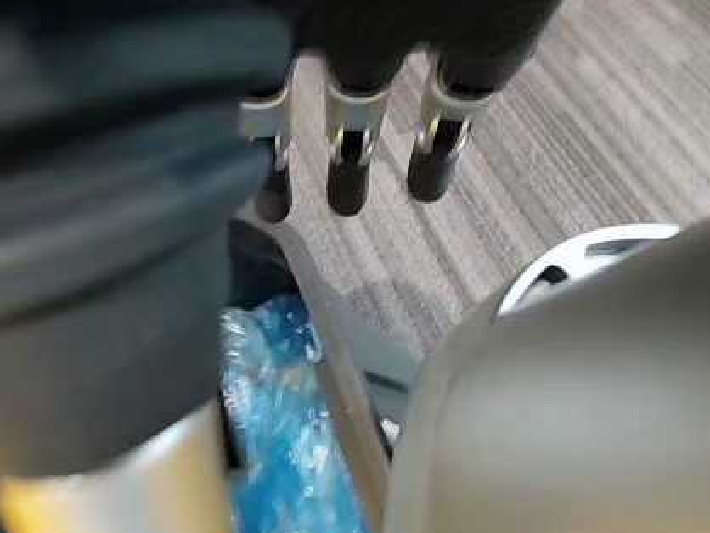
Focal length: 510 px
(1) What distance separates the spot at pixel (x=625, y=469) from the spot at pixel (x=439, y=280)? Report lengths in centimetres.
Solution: 50.5cm
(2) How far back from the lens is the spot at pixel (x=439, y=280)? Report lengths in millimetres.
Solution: 581mm
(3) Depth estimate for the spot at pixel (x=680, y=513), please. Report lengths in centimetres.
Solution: 7.2cm
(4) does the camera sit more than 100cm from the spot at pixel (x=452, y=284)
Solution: Nope
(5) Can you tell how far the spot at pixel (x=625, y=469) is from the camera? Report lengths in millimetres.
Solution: 79mm
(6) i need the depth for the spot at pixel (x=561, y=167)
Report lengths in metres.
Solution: 0.571m
